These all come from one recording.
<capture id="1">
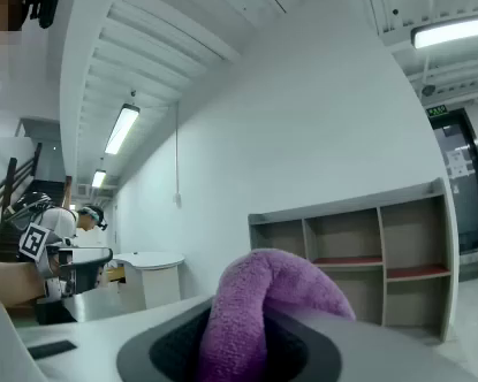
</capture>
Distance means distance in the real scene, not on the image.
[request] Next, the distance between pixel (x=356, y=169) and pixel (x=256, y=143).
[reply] 0.63 m
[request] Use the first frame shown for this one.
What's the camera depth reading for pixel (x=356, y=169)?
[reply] 0.71 m
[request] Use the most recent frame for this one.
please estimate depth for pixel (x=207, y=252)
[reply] 1.34 m
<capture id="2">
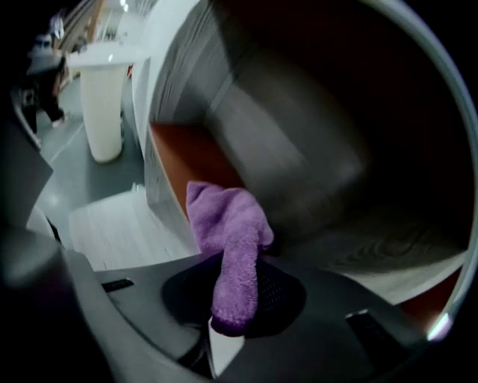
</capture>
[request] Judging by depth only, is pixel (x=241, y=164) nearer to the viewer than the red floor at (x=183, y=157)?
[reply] no
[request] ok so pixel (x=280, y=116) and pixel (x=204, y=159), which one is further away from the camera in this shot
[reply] pixel (x=204, y=159)
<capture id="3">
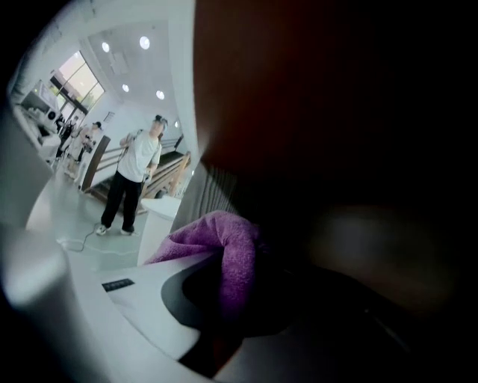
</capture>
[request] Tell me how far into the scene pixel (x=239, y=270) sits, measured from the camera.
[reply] 0.07 m
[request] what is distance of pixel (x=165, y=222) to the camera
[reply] 0.68 m
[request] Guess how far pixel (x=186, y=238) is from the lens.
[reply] 0.10 m
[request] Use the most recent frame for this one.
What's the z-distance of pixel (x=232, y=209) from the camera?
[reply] 0.12 m
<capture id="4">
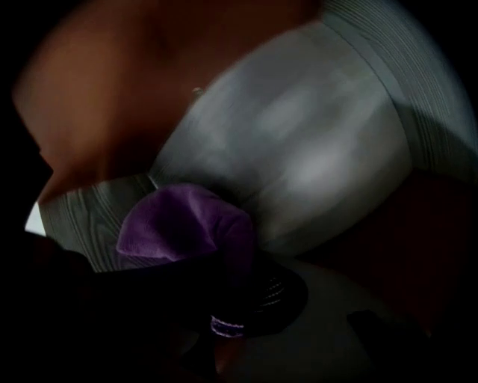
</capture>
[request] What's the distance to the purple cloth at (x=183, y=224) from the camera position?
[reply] 0.11 m
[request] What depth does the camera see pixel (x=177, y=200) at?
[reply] 0.11 m
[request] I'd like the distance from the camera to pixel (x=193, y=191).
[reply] 0.11 m
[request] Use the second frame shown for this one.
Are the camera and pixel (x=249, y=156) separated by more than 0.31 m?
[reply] no
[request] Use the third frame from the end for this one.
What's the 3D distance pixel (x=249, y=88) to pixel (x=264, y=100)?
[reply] 0.04 m
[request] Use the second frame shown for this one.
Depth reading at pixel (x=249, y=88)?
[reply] 0.16 m
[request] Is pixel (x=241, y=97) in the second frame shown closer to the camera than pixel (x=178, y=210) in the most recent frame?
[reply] no
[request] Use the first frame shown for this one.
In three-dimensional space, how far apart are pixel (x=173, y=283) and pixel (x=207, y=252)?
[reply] 0.38 m
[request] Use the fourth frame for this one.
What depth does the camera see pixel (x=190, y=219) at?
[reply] 0.11 m
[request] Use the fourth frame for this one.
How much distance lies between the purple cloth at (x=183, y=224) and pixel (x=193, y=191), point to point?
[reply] 0.04 m
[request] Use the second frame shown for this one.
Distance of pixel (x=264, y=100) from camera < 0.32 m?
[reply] yes
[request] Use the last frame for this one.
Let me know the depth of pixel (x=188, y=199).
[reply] 0.11 m
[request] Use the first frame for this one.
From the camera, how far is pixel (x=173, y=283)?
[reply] 1.23 m
